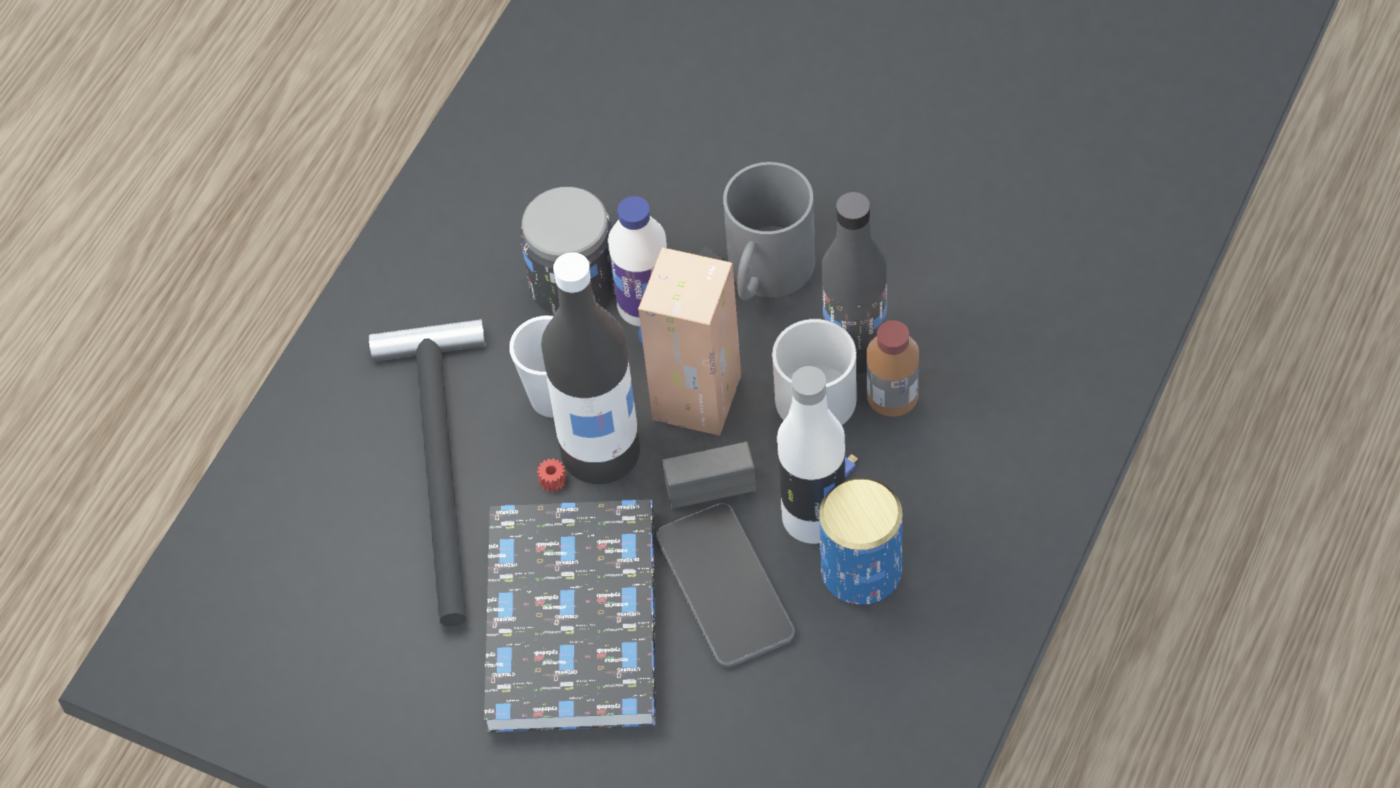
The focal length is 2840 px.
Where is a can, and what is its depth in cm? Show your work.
Pixel: (861, 541)
Edge pixels: (820, 541), (901, 541)
Size in pixels = 901 - 820 = 81 px
True size ~ 7.2 cm
Depth = focal length * true size / size in pixels = 2840 * 7.2 / 81 = 252.4 cm
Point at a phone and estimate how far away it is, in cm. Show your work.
Pixel: (725, 585)
Edge pixels: (688, 603), (762, 566)
Size in pixels = sqrt((762 - 688)**2 + (603 - 566)**2) = 83 px
True size ~ 7.6 cm
Depth = focal length * true size / size in pixels = 2840 * 7.6 / 83 = 260.0 cm
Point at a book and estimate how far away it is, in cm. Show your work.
Pixel: (570, 616)
Edge pixels: (487, 616), (654, 615)
Size in pixels = sqrt((654 - 487)**2 + (616 - 615)**2) = 167 px
True size ~ 15.3 cm
Depth = focal length * true size / size in pixels = 2840 * 15.3 / 167 = 260.2 cm
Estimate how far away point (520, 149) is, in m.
2.91
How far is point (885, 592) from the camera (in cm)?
258.9
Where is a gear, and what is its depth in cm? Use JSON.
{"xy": [551, 475], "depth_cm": 267.2}
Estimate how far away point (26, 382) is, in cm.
351.7
